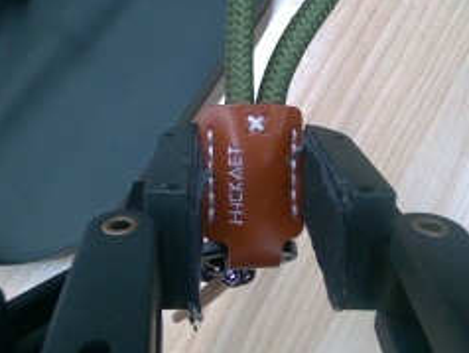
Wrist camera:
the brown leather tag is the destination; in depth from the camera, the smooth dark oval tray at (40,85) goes closer
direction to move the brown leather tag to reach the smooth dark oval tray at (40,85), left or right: left
